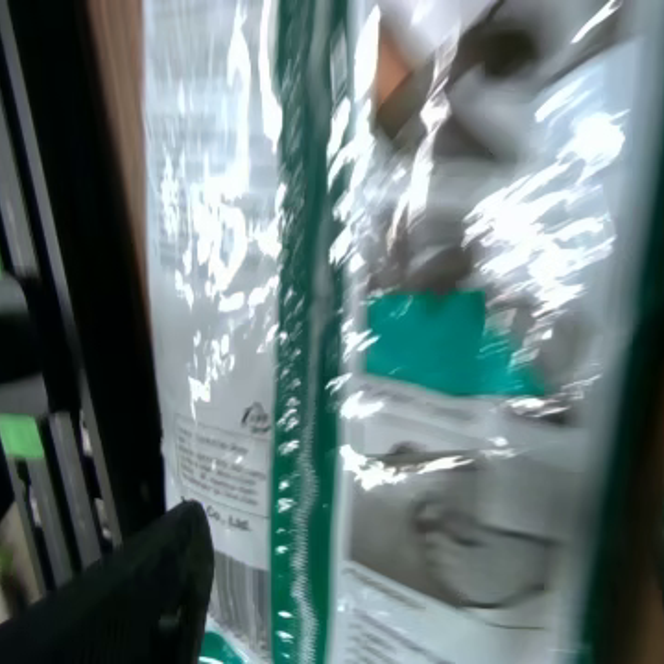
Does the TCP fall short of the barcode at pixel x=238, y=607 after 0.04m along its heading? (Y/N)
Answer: Y
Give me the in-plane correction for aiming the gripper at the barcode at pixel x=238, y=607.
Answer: left by 0.059m, then down by 0.091m
